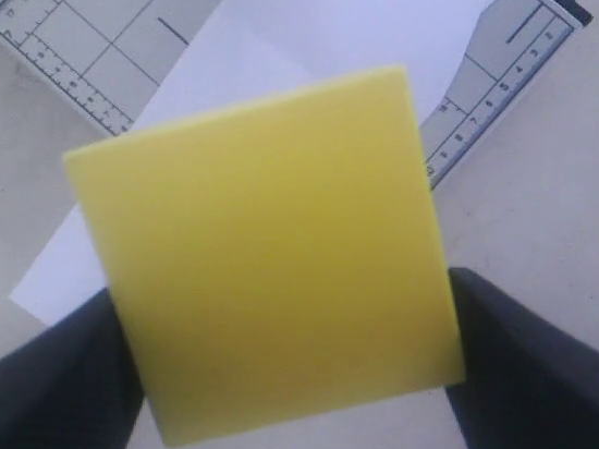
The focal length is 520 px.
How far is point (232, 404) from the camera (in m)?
0.07
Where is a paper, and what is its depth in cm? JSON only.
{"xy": [266, 229], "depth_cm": 10.0}
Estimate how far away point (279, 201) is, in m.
0.10
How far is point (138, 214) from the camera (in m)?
0.10
